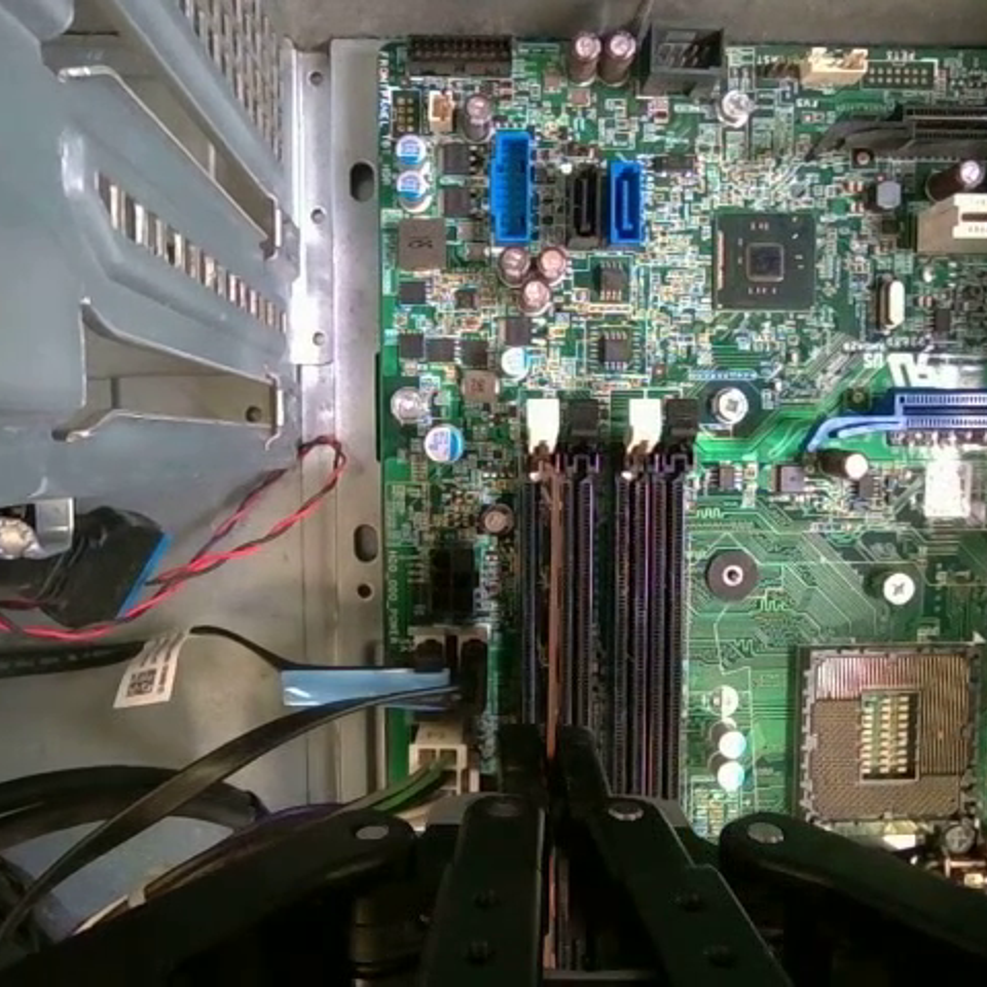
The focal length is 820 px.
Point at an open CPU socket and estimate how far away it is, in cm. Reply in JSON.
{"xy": [891, 733], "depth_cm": 19.1}
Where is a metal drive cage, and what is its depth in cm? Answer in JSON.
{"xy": [35, 245], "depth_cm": 6.9}
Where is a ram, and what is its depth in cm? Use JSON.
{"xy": [552, 597], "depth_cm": 17.5}
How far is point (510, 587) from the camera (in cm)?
18.3
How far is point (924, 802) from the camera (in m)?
0.192
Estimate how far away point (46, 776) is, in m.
0.154
